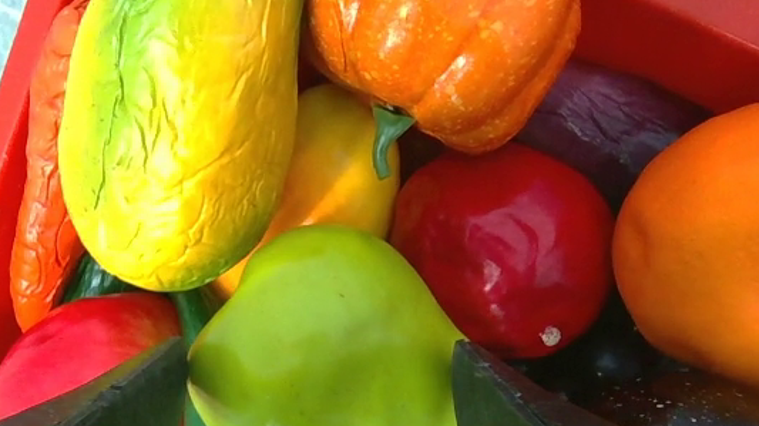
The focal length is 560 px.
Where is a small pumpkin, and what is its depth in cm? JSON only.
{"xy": [440, 32], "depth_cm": 13.2}
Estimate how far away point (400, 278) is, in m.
0.147
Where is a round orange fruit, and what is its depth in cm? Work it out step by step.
Location: (711, 245)
Edges: (697, 127), (697, 365)
Apparent span = 365 - 127 = 238 px
Real span: about 6.0 cm
Distance from the camera = focal length * real span / apparent span = 560 * 6.0 / 238 = 14.1 cm
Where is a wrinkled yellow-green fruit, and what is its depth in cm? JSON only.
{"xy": [177, 117], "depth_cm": 13.1}
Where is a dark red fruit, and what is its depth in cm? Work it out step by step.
Location: (511, 251)
Edges: (445, 154), (584, 331)
Apparent span = sqrt((584 - 445)^2 + (331 - 154)^2) = 225 px
Real span: about 7.0 cm
Distance from the camera = focal length * real span / apparent span = 560 * 7.0 / 225 = 17.4 cm
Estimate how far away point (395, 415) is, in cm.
13.9
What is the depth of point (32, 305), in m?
0.226
